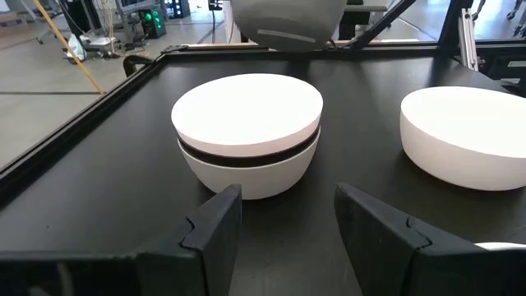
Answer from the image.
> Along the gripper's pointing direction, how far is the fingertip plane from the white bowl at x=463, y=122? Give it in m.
0.250 meters
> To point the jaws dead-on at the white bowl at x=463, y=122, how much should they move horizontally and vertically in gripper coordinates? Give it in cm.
25.5 centimeters right / 3.0 centimeters down
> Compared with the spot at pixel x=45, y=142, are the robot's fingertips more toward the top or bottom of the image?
bottom
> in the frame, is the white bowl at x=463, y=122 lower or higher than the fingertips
higher
